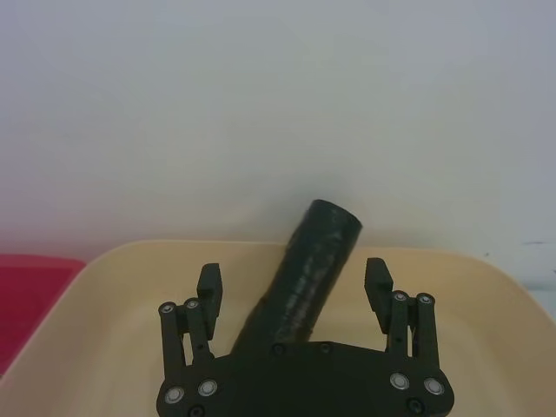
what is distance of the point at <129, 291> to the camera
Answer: The point at <129, 291> sits 307 millimetres from the camera.
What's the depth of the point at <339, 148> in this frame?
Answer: The distance from the camera to the point at <339, 148> is 280 millimetres.
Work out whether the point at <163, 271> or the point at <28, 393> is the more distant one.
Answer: Of the point at <163, 271> and the point at <28, 393>, the more remote from the camera is the point at <163, 271>.
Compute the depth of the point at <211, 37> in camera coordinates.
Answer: The camera sees the point at <211, 37> at a depth of 235 millimetres.
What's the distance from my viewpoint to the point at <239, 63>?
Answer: From the viewpoint of this photo, the point at <239, 63> is 244 millimetres away.
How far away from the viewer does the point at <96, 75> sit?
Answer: The picture puts the point at <96, 75> at a depth of 252 millimetres.
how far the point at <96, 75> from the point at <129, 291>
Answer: Taking depth into account, the point at <96, 75> and the point at <129, 291> are 183 millimetres apart.
